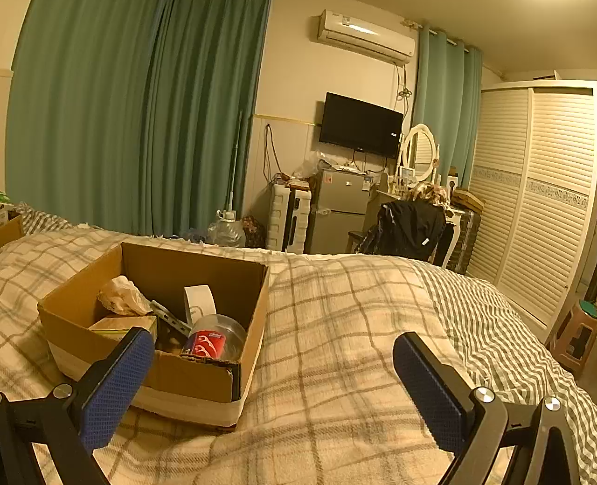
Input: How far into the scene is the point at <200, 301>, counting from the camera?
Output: About 0.31 meters.
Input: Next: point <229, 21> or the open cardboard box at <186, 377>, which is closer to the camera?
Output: The open cardboard box at <186, 377>.
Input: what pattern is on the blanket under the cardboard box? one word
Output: Plaid
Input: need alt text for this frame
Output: An open cardboard box of small items sits on a plaid-covered bed, with two gripper jaws in the foreground and a bedroom behind.
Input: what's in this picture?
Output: A bedroom seen over a gripper's two jaws, with a box of odds and ends on the bed, green curtains, a wall-mounted TV, an air conditioner and a white louvered wardrobe.
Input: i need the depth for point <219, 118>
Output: About 2.15 meters.
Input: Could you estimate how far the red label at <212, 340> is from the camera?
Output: About 0.25 meters.
